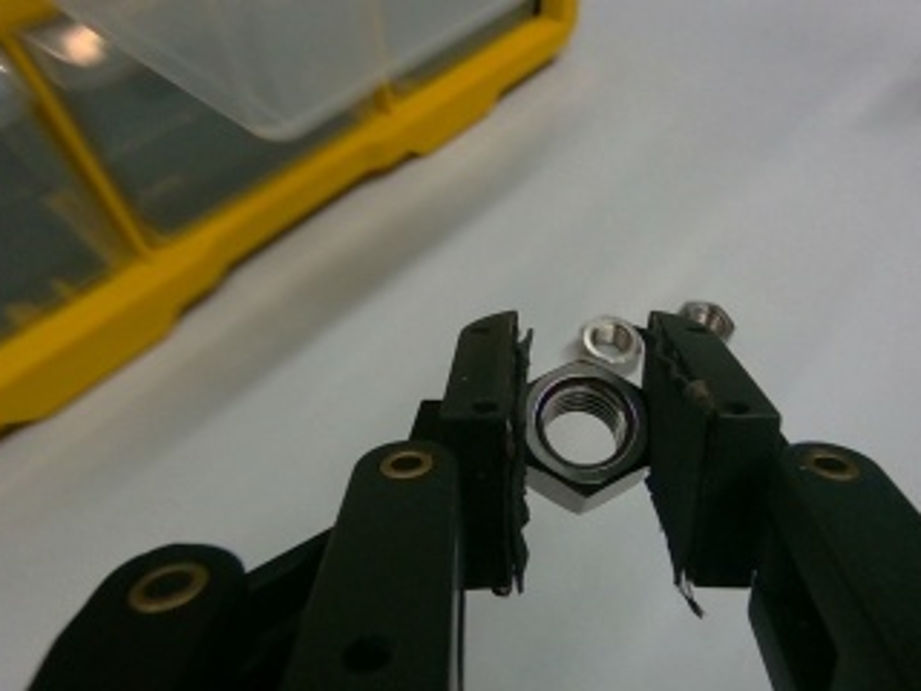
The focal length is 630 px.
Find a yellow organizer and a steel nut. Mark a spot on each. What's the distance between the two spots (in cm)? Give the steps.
Yellow organizer: at (84, 223), depth ≈ 19.8 cm
Steel nut: at (579, 387), depth ≈ 10.9 cm
Difference across the image ≈ 15.7 cm
Depth difference = 19.8 - 10.9 = 8.9 cm
Straight-line distance = √(difference across the image² + depth difference²) = √(15.7² + 8.9²) = 18.0 cm
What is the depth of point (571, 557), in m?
0.19
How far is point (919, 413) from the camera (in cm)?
21.9
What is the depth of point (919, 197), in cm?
28.9
